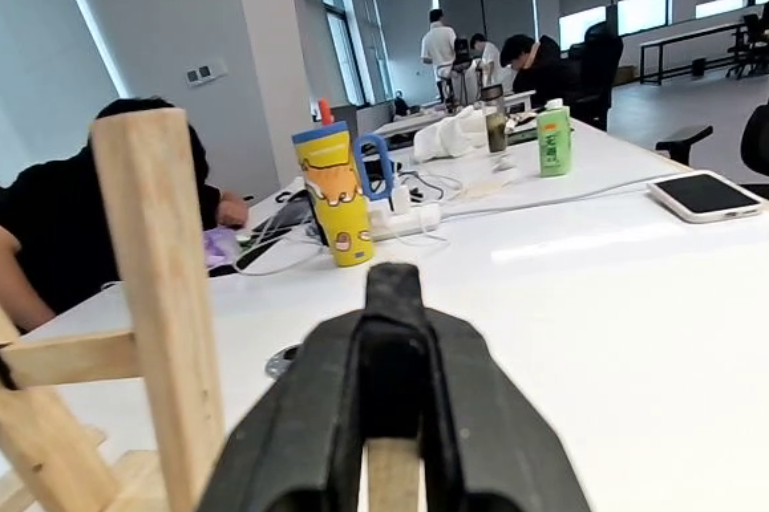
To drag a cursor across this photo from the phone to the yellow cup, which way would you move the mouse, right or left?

left

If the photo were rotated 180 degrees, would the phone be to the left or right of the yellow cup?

left

